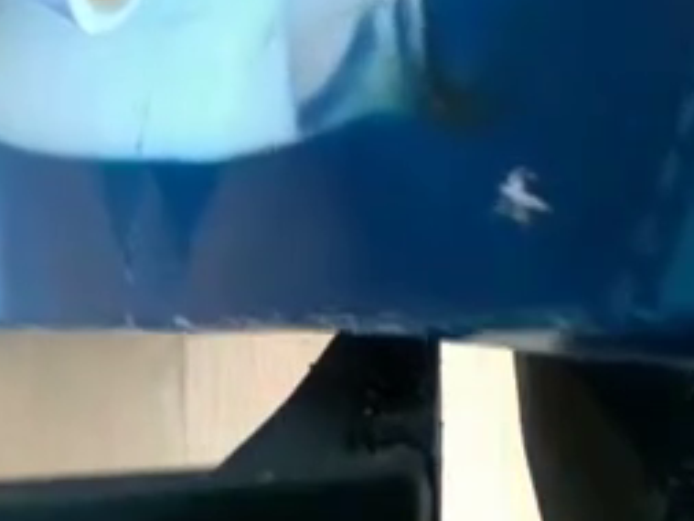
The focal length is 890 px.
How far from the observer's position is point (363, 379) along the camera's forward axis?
2.98 inches

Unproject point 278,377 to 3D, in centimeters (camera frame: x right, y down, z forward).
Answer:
(-1.8, 3.1, 25.2)

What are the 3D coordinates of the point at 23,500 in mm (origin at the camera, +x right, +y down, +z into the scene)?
(-13, 10, 38)

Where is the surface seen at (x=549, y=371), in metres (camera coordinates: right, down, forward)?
(0.020, 0.010, 0.086)

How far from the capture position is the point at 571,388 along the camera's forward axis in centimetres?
8.0

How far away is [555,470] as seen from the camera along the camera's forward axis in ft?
0.29

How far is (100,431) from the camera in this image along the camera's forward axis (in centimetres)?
22.8

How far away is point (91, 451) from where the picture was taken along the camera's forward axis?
226 millimetres

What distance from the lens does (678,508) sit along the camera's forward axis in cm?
6.0

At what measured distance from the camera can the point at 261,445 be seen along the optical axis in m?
0.07

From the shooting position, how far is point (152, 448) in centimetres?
23.3

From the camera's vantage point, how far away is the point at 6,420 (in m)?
0.22
